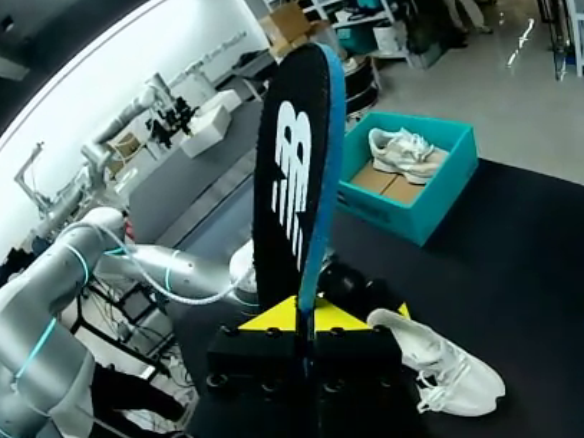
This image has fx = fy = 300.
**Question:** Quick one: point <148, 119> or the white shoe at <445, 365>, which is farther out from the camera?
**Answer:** Point <148, 119>.

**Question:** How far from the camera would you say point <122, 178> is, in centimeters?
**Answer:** 364.4 centimeters.

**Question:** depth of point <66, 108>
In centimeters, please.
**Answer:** 330.0 centimeters.

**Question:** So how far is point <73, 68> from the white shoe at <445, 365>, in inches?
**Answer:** 196.9 inches.

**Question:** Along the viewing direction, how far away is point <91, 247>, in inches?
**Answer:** 20.0 inches.

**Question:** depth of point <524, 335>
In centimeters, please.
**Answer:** 39.7 centimeters.

